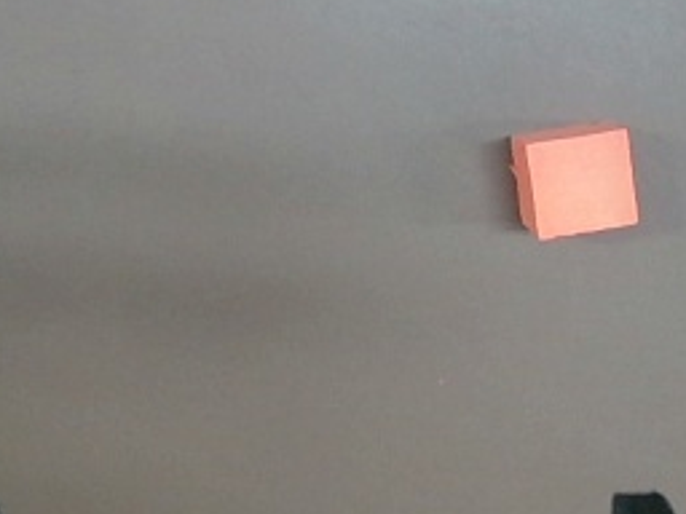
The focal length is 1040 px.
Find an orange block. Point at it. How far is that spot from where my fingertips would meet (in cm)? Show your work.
Where the fingertips would meet: at (310, 509), depth ~ 16.4 cm
Orange block: at (580, 183), depth ~ 62.0 cm
Forward = object depth - fingertip depth = 62.0 - 16.4 = 45.6 cm
Right of the fingertips ~ 13.1 cm
Down from the fingertips ~ -2.9 cm
Straight-line distance = sqrt(forward**2 + right**2 + down**2) = sqrt(45.6**2 + 13.1**2 + (-2.9)**2) = 47.5 cm
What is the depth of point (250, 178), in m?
0.68
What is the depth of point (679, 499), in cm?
70.4
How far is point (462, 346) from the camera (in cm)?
69.1
